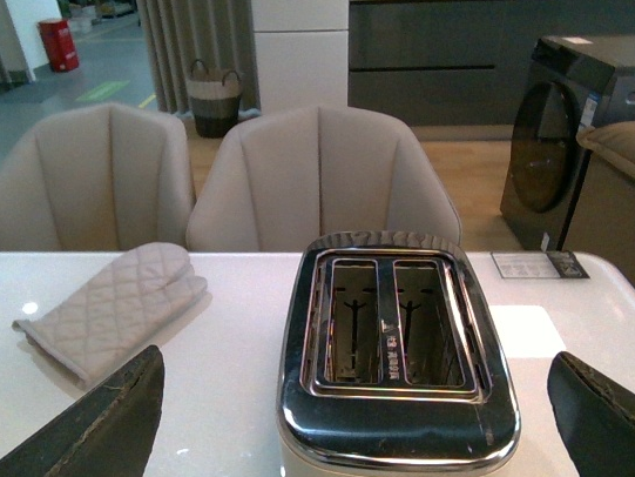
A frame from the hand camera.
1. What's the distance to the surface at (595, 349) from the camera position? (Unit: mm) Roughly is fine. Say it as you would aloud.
five hundred eighty-three millimetres
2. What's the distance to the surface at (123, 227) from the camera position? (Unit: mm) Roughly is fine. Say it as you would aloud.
one thousand six millimetres
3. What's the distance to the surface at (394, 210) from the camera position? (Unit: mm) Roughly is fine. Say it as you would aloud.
eight hundred ninety-nine millimetres
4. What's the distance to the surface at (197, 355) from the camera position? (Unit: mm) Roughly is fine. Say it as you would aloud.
five hundred seventy-eight millimetres
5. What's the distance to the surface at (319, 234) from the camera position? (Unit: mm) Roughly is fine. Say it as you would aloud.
nine hundred thirty-seven millimetres
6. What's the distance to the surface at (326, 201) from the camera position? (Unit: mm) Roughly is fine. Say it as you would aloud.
nine hundred twenty-four millimetres
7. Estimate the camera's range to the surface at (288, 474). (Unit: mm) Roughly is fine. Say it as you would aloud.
two hundred eighty-eight millimetres
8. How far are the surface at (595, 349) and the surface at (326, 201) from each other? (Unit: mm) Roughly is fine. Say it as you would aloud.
five hundred twenty-three millimetres
